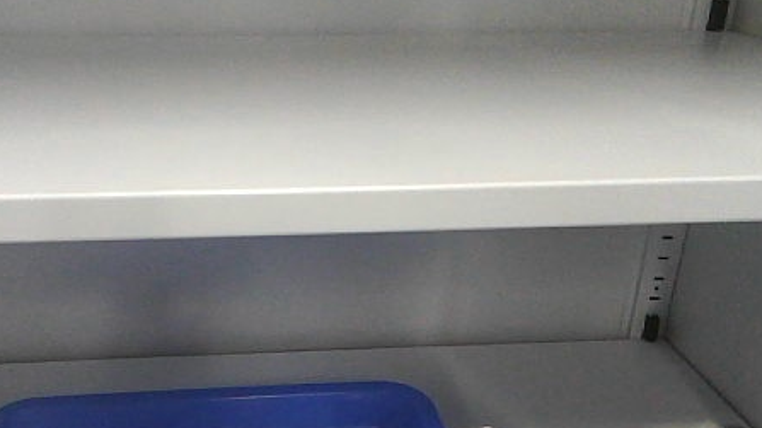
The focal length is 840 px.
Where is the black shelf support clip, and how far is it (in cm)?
(720, 9), 65.6 cm
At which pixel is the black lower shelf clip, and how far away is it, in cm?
(652, 321), 78.1 cm
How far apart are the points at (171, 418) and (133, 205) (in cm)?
33.8
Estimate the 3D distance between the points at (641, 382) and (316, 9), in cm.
41.6
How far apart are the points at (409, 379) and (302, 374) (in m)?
0.09
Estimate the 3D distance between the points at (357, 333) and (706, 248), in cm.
30.6
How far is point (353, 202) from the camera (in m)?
0.33
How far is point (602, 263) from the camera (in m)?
0.77
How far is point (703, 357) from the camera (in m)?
0.72
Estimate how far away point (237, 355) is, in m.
0.76
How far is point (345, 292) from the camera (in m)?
0.76
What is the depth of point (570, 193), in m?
0.33
